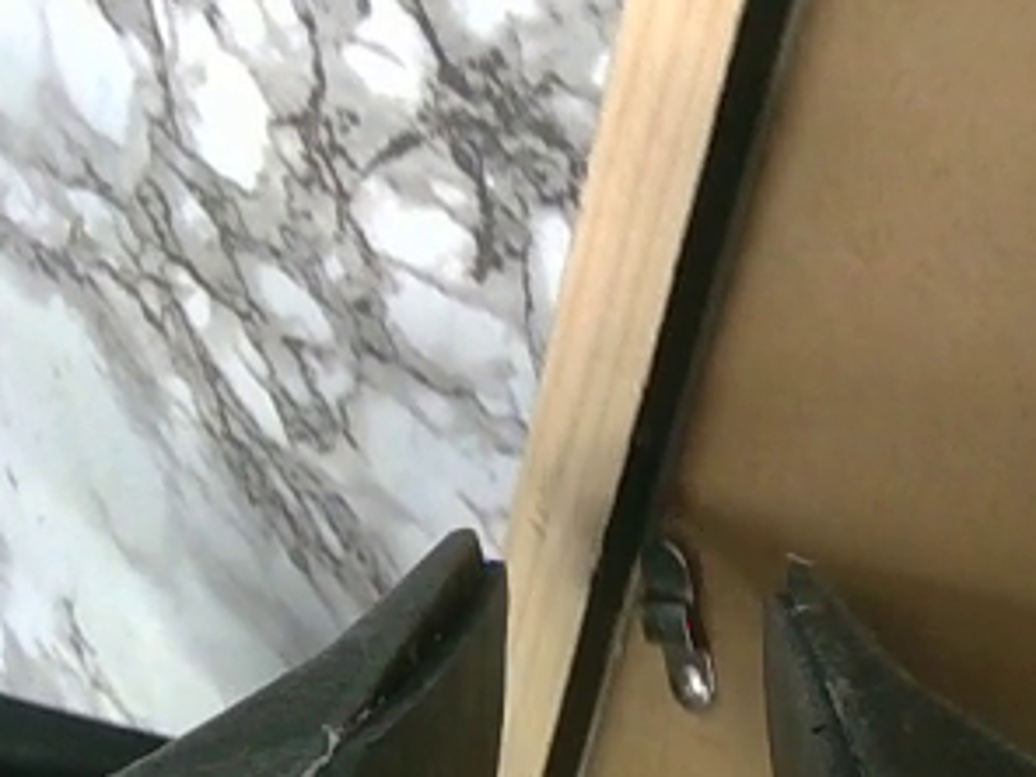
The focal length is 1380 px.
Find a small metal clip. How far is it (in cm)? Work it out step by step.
Location: (666, 579)
Edge pixels: (655, 537), (691, 712)
Size in pixels = √((691 − 655)² + (712 − 537)²) = 179 px
True size ≈ 2.3 cm
Depth = focal length × true size / size in pixels = 1380 × 2.3 / 179 = 17.7 cm
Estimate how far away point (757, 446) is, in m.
0.152
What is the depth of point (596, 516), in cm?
16.5
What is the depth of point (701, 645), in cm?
16.6
